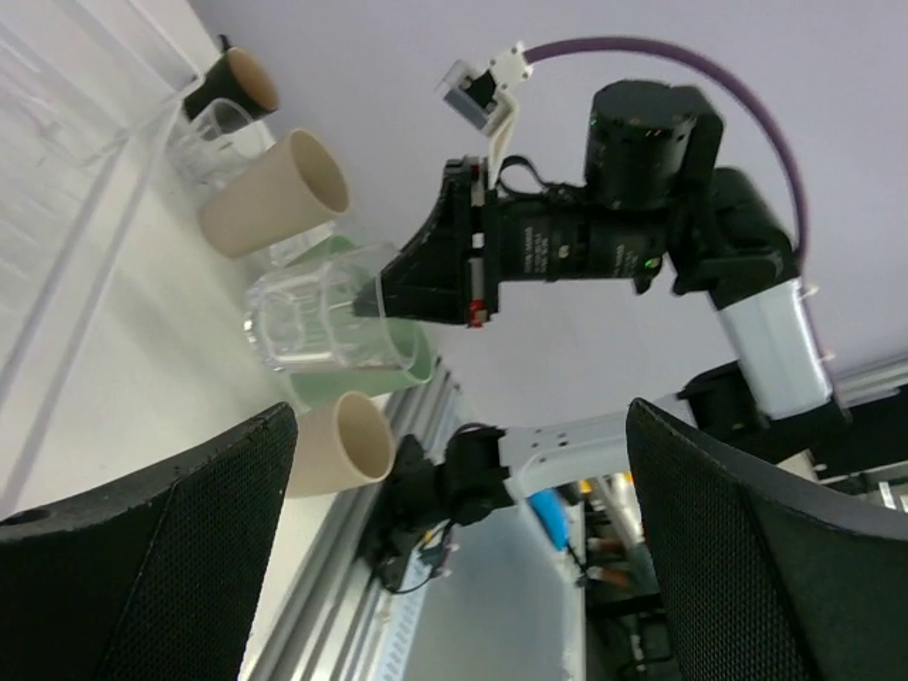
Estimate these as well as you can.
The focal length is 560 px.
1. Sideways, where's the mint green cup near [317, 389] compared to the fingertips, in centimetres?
14.4 to the left
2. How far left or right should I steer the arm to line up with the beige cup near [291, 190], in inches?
5.8 to the left
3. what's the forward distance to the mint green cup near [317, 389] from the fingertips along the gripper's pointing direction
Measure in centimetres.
23.9
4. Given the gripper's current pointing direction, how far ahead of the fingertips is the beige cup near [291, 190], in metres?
0.329
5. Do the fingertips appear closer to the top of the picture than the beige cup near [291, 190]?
no
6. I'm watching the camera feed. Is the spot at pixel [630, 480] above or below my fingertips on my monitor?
below
